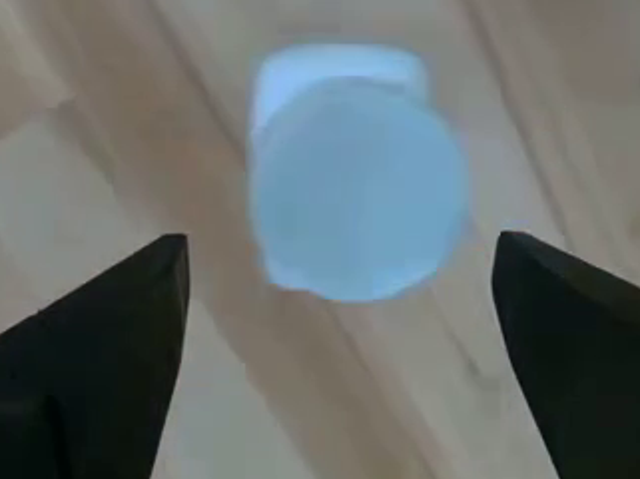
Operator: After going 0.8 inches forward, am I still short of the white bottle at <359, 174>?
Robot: nope
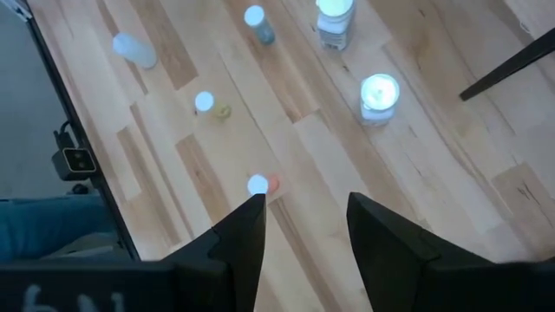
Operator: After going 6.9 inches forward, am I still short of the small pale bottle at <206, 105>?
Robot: yep
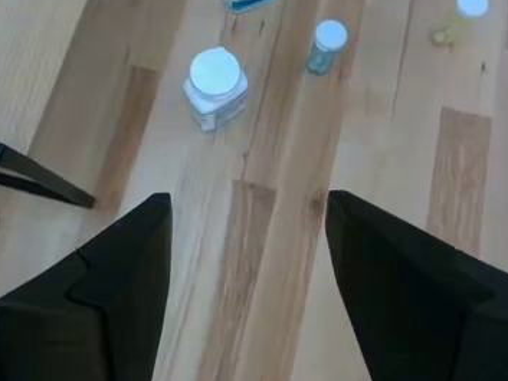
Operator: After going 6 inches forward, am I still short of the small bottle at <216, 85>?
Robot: yep
